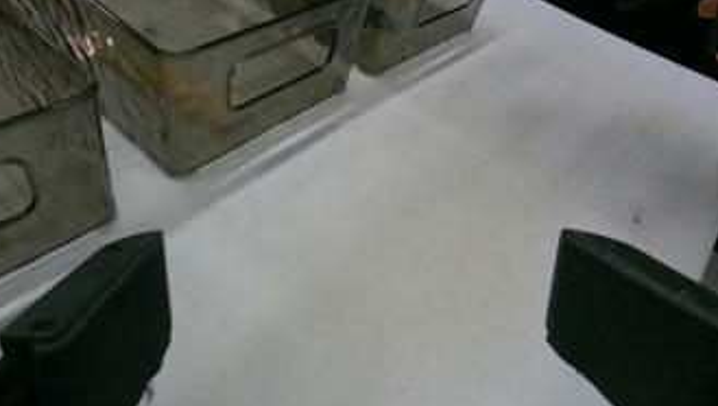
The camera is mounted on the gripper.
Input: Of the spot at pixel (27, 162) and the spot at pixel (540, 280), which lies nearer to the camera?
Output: The spot at pixel (27, 162)
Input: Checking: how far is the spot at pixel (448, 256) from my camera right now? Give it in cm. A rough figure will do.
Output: 26 centimeters
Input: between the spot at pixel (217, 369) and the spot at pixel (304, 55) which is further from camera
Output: The spot at pixel (304, 55)
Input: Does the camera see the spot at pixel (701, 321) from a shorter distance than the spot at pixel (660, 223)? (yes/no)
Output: Yes
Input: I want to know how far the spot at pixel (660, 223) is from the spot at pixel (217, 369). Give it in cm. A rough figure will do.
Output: 29 centimeters
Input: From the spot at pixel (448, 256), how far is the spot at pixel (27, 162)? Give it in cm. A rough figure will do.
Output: 20 centimeters
